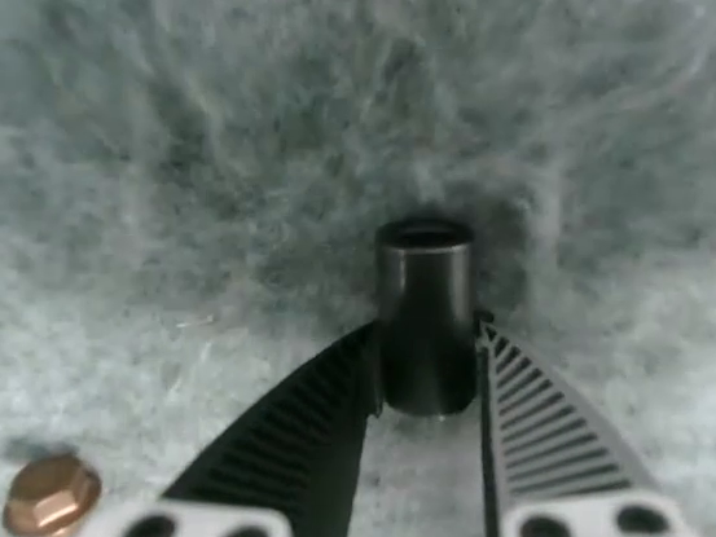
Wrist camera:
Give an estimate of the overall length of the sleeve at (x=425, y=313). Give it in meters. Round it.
Around 0.04 m
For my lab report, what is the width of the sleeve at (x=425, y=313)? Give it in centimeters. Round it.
Around 2 cm
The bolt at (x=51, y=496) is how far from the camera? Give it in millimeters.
Around 135 mm
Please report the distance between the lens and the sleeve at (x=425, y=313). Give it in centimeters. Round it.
Around 11 cm
